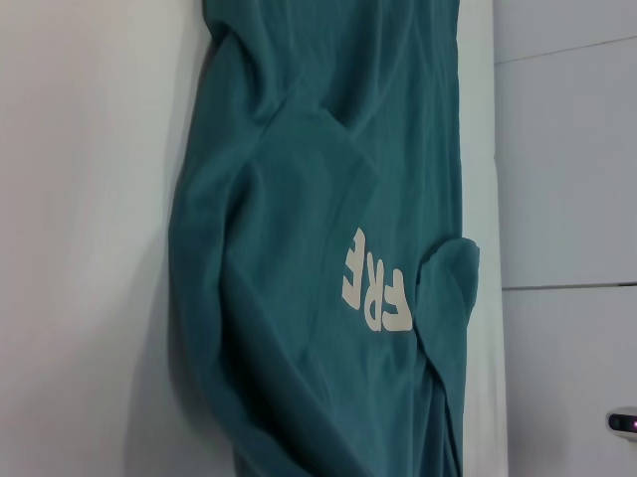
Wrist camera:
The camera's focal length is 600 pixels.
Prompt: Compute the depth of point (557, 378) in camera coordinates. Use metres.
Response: 0.888 metres.

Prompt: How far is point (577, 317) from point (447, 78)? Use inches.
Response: 18.0 inches.

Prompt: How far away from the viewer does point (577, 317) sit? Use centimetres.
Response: 89.4 centimetres.

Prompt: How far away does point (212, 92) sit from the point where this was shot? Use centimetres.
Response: 23.4 centimetres.

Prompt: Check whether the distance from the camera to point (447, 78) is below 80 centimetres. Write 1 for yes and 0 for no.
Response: 1

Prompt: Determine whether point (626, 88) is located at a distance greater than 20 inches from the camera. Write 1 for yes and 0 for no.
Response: 1

